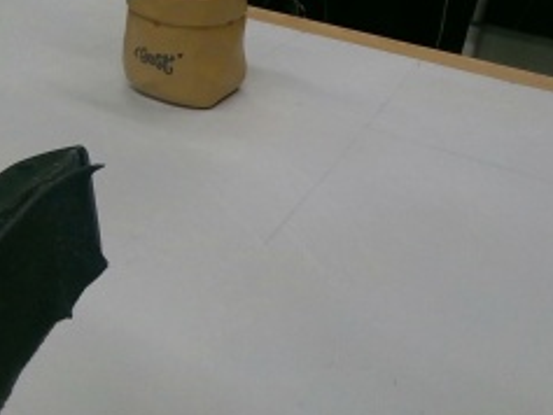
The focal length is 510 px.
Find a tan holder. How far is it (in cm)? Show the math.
Pixel: (185, 31)
Edge pixels: (124, 37), (243, 37)
Span in pixels = 243 − 124 = 119 px
Real span ≈ 7.8 cm
Depth = focal length × real span ÷ span in pixels = 510 × 7.8 ÷ 119 = 33.4 cm
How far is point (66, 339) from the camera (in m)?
0.18
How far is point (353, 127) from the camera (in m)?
0.34
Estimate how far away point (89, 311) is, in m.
0.19
